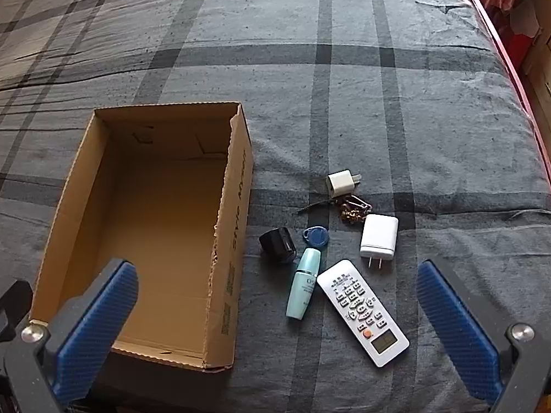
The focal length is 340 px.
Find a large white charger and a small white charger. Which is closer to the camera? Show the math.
Large white charger: at (378, 235), depth: about 39.3 cm
Small white charger: at (342, 183), depth: about 43.5 cm
Compare the depths: 39.3 < 43.5
Answer: large white charger
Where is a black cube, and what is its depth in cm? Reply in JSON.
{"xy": [279, 245], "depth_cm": 38.9}
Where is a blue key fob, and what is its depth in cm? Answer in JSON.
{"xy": [314, 237], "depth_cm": 41.6}
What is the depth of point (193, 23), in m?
0.671
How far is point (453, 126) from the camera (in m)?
0.480
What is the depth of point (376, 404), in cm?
30.3
